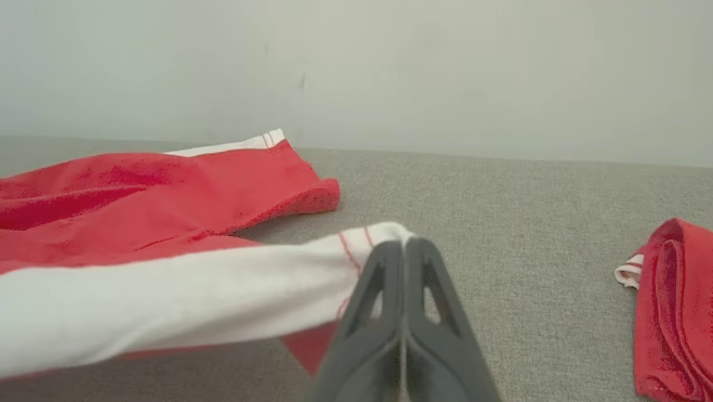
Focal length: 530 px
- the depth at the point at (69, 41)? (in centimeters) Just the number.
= 61.9
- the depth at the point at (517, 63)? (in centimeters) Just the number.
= 50.9
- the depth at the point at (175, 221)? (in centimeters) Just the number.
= 33.2
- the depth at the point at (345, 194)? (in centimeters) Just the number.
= 37.1
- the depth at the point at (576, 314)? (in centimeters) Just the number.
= 26.1
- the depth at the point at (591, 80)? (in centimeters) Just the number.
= 49.9
